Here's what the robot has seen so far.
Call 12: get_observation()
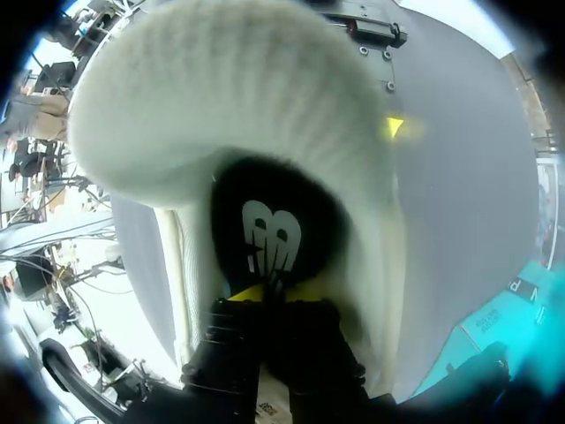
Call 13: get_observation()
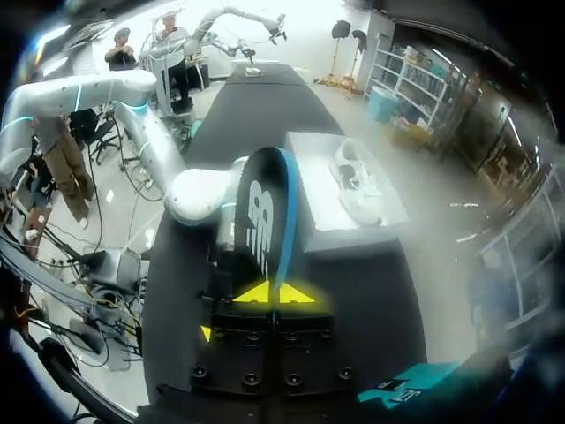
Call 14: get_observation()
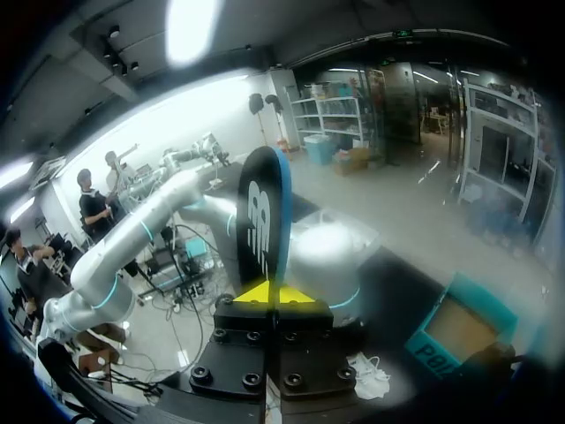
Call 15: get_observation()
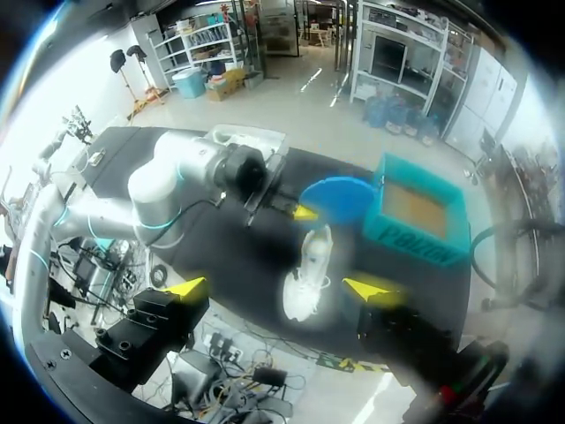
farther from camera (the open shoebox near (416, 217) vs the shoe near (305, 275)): open shoebox
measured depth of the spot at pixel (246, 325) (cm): 107.8
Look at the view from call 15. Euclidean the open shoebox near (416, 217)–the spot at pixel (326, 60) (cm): 525.5
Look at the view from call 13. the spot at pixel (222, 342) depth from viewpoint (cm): 6.4
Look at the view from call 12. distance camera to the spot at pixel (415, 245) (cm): 11.1
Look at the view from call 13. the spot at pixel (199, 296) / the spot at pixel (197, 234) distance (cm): 16.3
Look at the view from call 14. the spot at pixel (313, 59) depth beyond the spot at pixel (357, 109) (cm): 66.8
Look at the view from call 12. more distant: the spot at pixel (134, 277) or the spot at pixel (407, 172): spot at pixel (134, 277)
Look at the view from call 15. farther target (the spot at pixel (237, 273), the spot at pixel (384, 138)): spot at pixel (384, 138)
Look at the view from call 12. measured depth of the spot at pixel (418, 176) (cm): 9.5
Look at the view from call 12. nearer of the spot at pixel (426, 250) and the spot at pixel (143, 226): spot at pixel (426, 250)
